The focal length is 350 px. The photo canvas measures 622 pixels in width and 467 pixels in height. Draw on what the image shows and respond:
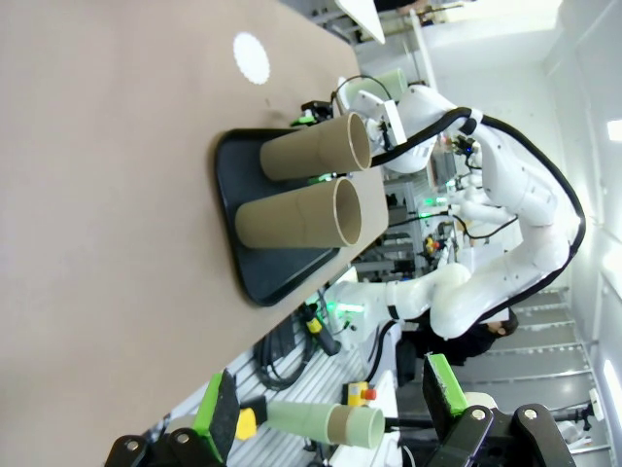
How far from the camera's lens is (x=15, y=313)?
0.22 m

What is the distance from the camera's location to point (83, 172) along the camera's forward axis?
0.29 meters

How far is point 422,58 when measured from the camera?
10.460 ft

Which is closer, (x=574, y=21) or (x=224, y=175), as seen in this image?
(x=224, y=175)

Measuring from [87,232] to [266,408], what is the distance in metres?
0.58

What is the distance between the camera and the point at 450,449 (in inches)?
3.07

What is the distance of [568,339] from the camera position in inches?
135.20

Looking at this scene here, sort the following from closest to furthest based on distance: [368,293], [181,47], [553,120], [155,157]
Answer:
1. [155,157]
2. [181,47]
3. [368,293]
4. [553,120]

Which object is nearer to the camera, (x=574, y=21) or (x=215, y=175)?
(x=215, y=175)

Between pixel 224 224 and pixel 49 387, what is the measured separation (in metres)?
0.30

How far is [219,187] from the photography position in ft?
1.48

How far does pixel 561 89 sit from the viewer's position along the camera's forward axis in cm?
342.1

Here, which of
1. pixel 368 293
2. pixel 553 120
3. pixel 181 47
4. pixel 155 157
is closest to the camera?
pixel 155 157

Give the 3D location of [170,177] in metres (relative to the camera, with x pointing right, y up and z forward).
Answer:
(-0.164, 0.073, 0.390)

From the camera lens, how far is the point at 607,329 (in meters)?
2.76

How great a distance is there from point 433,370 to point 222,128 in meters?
0.45

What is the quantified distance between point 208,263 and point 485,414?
39.2 centimetres

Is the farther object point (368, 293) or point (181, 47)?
point (368, 293)

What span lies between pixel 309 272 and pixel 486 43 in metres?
3.96

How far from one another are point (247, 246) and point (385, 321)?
0.65m

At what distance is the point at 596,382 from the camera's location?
2.66m

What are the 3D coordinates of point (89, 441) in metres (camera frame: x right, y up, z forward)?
(-0.214, -0.195, 0.254)

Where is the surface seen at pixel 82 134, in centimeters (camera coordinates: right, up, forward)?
(-22.5, 10.3, 28.7)
